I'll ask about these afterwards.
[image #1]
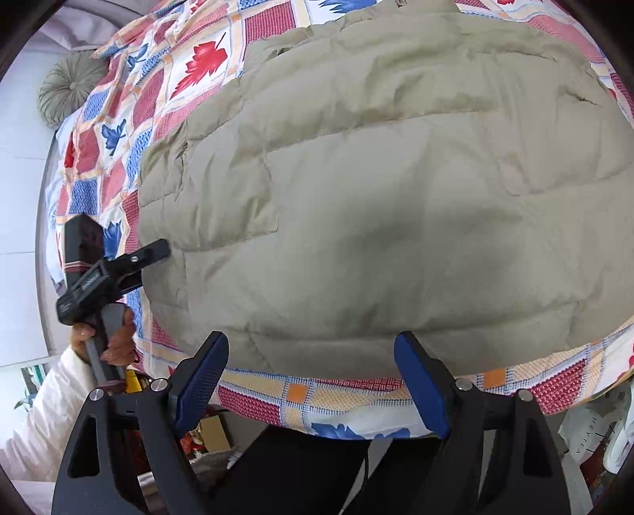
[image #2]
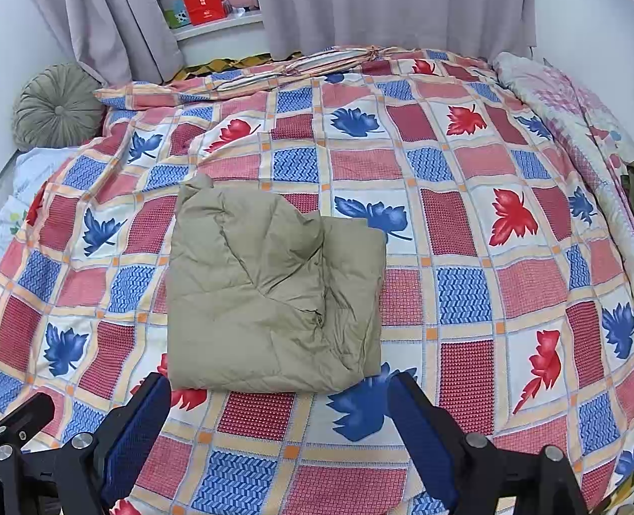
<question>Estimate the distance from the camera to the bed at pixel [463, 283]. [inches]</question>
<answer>18.6 in</answer>
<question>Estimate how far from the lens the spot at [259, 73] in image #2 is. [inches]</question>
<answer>31.1 in</answer>
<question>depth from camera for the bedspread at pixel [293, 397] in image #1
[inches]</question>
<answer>8.0 in</answer>
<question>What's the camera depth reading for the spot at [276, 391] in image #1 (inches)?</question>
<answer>8.4 in</answer>
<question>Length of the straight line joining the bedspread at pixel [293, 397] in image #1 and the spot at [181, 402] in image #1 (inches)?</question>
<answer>6.2 in</answer>
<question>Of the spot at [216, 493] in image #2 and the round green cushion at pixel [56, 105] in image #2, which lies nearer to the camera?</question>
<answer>the spot at [216, 493] in image #2</answer>
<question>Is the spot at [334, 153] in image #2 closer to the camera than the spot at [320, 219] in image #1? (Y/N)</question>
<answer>N</answer>
